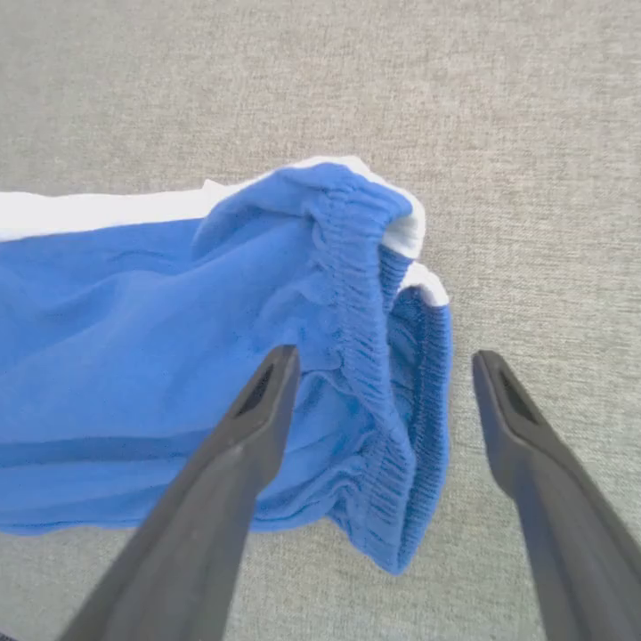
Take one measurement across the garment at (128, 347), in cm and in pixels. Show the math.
Actual size: about 13.7 cm
Edges: (118, 525), (138, 196)
Size in the image = sqrt((138 - 118)^2 + (525 - 196)^2) = 330 px
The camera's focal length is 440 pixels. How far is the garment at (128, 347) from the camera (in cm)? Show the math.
Depth = focal length * actual size / size in the image = 440 * 13.7 / 330 = 18.3 cm
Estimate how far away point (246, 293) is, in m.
0.14
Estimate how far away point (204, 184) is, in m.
0.19
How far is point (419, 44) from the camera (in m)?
0.18
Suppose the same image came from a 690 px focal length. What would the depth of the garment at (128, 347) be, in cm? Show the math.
Depth = focal length * actual size / size in the image = 690 * 13.7 / 330 = 28.6 cm
